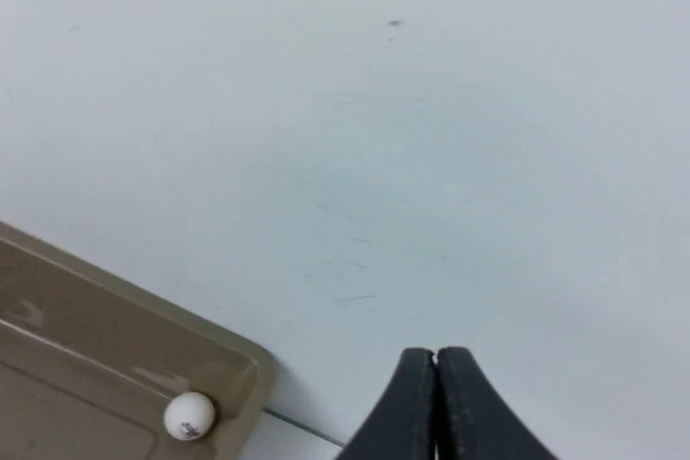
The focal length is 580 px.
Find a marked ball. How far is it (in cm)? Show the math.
Location: (190, 415)
Edge pixels: (172, 399), (205, 432)
Size in the image = √((205 - 172)² + (432 - 399)²) = 47 px
Actual size ≈ 4.0 cm
Depth = focal length · actual size / size in the image = 580 · 4.0 / 47 = 49.4 cm
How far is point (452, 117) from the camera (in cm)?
25.7
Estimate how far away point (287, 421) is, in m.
0.564
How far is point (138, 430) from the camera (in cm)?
50.2
